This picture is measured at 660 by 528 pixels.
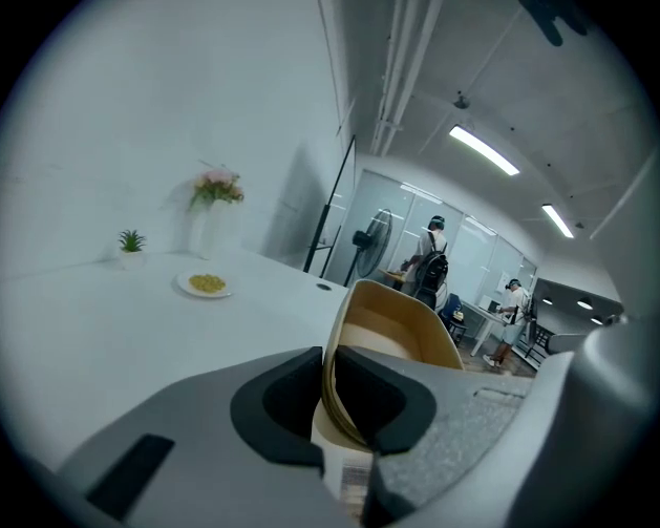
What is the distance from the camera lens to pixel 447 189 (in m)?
2.582

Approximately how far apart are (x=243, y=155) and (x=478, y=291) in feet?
14.566

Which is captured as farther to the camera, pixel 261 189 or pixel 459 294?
pixel 459 294

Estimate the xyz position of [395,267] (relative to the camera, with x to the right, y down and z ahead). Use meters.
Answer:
(1.259, 0.059, 2.938)

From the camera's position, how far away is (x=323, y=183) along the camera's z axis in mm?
1743

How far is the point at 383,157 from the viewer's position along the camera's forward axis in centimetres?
265.5

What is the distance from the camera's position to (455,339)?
228.9 centimetres

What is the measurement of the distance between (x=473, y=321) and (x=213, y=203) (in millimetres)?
4833

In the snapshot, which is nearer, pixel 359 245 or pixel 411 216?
pixel 359 245

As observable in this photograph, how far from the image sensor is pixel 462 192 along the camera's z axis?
2538 millimetres

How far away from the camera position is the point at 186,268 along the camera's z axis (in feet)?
1.167

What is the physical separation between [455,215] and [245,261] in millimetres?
3662

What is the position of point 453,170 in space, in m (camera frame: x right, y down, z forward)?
(2.525, -1.934, 2.486)

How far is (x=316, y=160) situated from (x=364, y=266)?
3.830ft

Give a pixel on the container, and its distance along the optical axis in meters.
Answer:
[400,330], 0.171 meters

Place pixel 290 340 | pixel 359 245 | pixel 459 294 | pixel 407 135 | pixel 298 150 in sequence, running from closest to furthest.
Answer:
pixel 290 340 < pixel 298 150 < pixel 359 245 < pixel 407 135 < pixel 459 294

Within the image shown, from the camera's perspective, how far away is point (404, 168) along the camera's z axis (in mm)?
2642

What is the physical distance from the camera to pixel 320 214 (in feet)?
7.059
